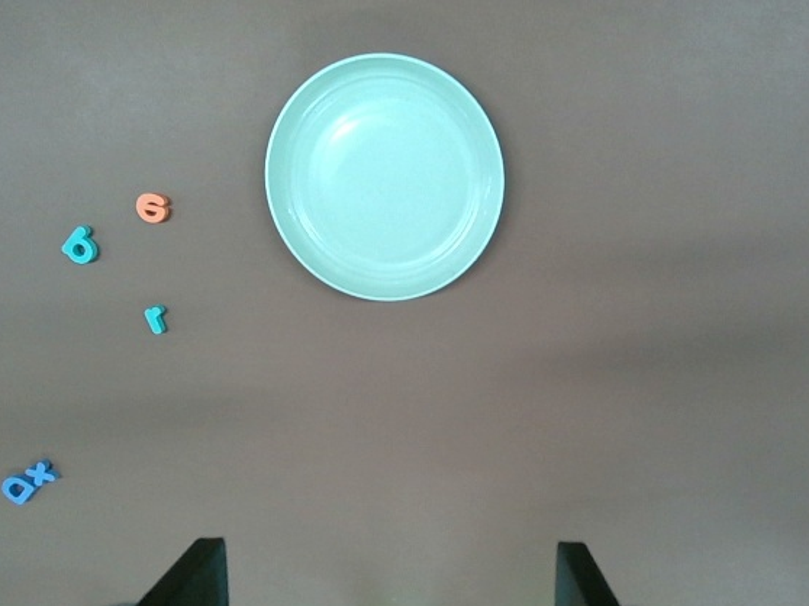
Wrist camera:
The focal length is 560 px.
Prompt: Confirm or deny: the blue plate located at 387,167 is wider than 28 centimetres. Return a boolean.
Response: false

